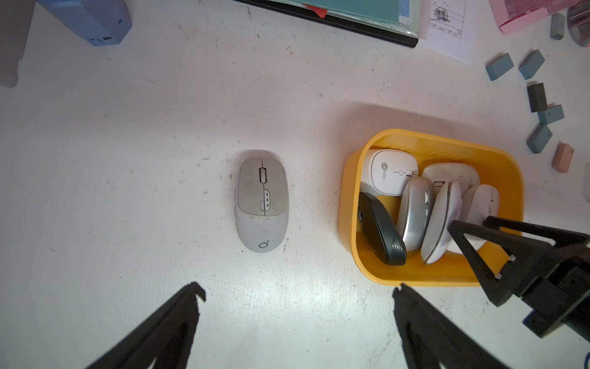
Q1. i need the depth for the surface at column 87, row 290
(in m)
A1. 0.224

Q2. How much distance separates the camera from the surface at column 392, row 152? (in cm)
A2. 27.4

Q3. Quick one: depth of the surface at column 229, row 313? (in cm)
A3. 25.4

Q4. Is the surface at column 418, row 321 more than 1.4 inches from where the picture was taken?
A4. Yes.

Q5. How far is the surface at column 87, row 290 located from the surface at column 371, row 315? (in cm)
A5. 35.0

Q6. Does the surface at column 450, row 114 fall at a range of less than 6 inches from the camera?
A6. No.

